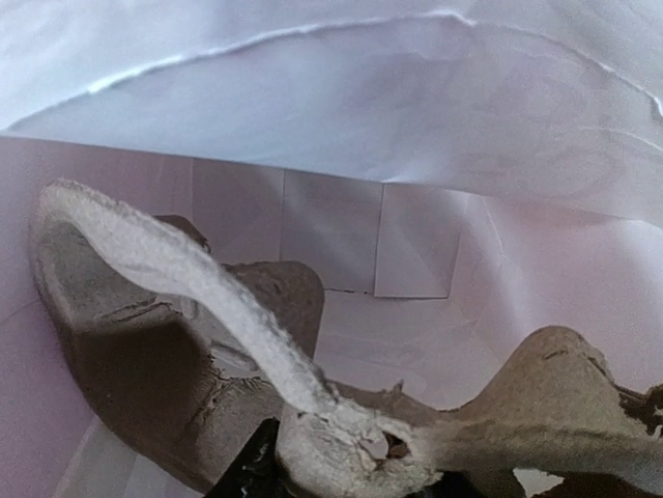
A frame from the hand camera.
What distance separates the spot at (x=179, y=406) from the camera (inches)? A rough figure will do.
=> From the viewpoint of this photo, the spot at (x=179, y=406) is 4 inches away.
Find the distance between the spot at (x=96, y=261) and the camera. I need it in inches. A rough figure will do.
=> Looking through the camera, the spot at (x=96, y=261) is about 3 inches away.
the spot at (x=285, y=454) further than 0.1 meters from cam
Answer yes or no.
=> No.
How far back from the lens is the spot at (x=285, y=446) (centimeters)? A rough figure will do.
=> The distance from the camera to the spot at (x=285, y=446) is 7 centimeters.
